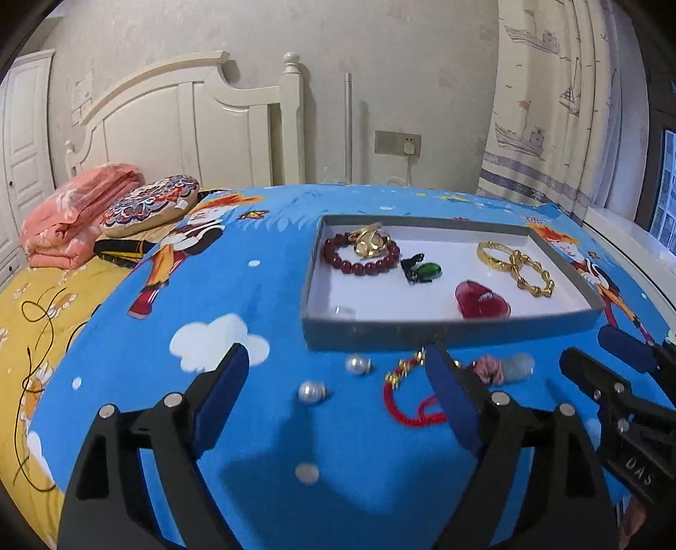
Q: Looking at this photo, is the point at <360, 330> or the point at <489, 271> farther from where the picture was taken?
A) the point at <360, 330>
B) the point at <489, 271>
A: B) the point at <489, 271>
Q: The point at <221, 202> is how far from the camera?
A) 13.3 cm
B) 23.8 cm
C) 42.8 cm
D) 76.8 cm
A: C) 42.8 cm
Q: Is the point at <525, 309> less than 8.2 cm from the camera?
A) No
B) Yes
A: A) No
